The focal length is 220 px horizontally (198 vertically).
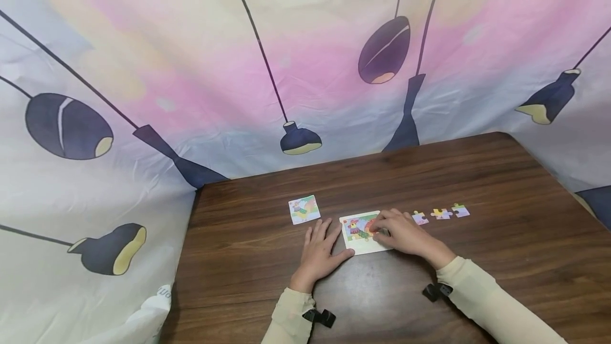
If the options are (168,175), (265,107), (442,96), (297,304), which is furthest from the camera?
(168,175)

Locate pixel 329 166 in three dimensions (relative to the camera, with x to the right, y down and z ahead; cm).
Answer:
(5.3, -1.9, 71.7)

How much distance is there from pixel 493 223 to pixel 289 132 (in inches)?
21.15

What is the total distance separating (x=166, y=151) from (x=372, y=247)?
56.0 cm

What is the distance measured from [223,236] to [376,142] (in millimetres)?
526

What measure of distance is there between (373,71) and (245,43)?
24.0 centimetres

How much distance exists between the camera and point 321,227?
1.899 feet

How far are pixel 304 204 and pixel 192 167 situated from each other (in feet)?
1.120

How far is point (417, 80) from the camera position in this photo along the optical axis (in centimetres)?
49.0

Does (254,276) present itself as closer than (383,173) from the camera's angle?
Yes

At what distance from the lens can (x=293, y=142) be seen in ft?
1.940

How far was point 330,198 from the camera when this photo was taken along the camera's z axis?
2.095ft

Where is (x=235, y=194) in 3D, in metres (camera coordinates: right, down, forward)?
(-0.244, 0.080, 0.714)

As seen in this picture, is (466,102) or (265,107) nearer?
(265,107)

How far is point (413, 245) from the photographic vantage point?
0.440 m

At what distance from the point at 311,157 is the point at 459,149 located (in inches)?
17.72

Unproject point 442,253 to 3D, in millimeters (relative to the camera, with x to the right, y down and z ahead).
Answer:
(243, 171, 421)

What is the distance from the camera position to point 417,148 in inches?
27.45

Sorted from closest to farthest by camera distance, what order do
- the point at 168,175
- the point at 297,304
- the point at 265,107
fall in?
the point at 297,304, the point at 265,107, the point at 168,175

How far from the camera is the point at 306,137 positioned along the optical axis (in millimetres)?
588

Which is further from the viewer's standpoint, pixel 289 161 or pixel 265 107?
pixel 289 161

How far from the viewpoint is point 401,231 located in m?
0.455

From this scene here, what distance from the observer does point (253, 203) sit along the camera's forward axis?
0.683 m
